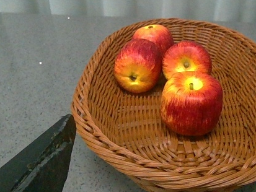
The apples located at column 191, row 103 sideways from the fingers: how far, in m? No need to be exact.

right: 0.03

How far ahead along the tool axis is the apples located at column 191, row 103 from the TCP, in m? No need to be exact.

0.12

